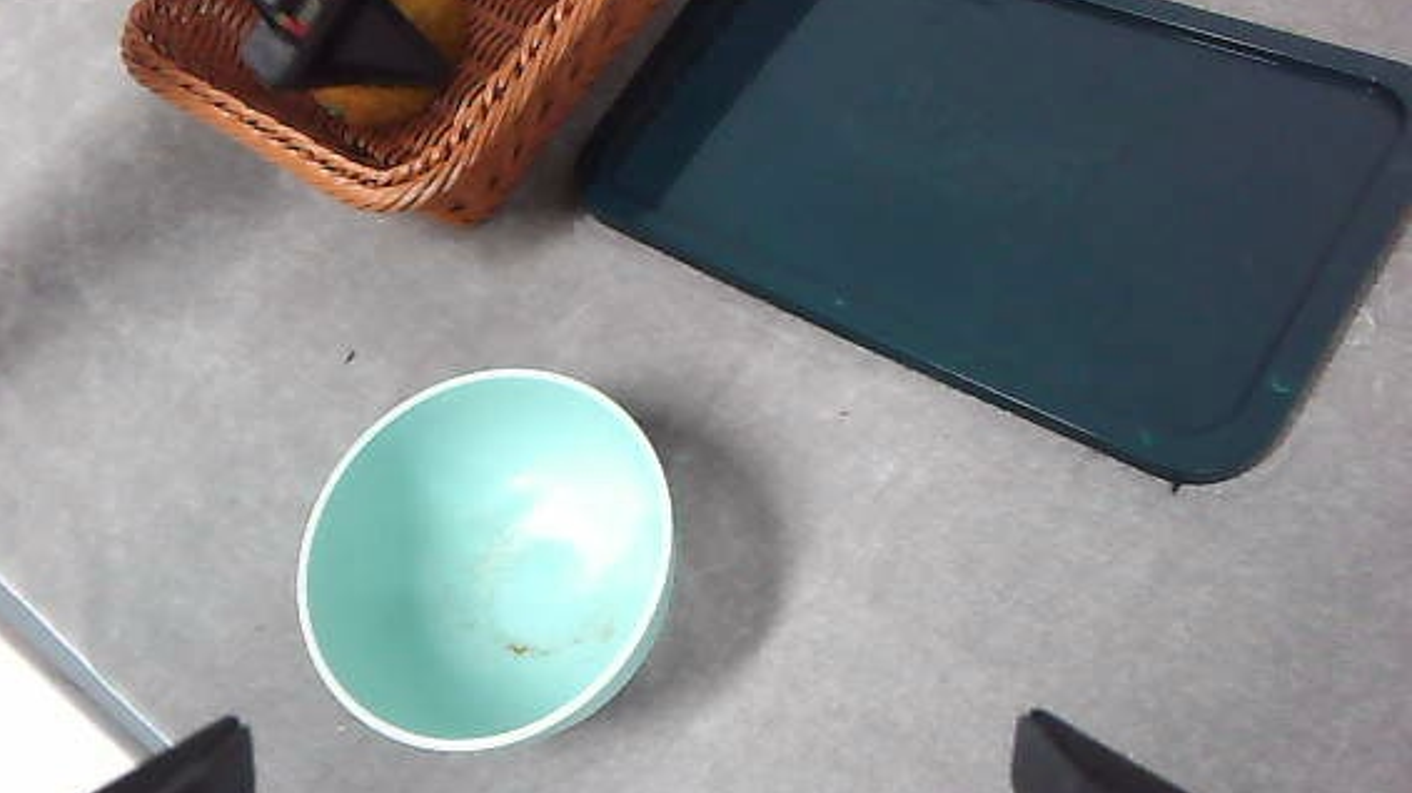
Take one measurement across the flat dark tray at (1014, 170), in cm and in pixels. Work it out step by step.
Physical size ≈ 27.1 cm
Edge pixels: (685, 7), (1358, 304)
Size in the image = √((1358 − 685)² + (304 − 7)²) = 736 px
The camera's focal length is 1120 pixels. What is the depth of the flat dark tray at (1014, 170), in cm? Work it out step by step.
Distance = focal length × physical size / size in the image = 1120 × 27.1 / 736 = 41.2 cm
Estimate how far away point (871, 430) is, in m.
0.376
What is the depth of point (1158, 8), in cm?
40.0
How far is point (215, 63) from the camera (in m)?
0.489
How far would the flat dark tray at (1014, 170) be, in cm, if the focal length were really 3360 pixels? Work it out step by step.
Distance = focal length × physical size / size in the image = 3360 × 27.1 / 736 = 123.7 cm
